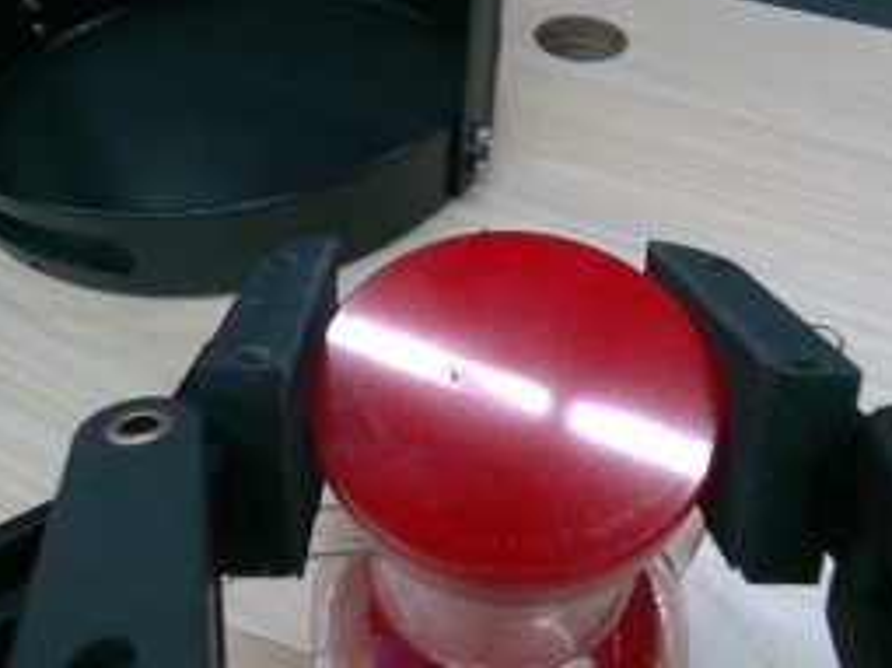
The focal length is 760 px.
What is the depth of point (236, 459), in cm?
7.3
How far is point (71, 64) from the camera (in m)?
0.39
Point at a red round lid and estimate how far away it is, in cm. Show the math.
Location: (519, 396)
Endpoints: (313, 409), (718, 409)
Apparent size = 718 - 313 = 405 px
Real size ≈ 4.1 cm
Distance = focal length × real size / apparent size = 760 × 4.1 / 405 = 7.7 cm
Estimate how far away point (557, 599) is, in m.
0.07
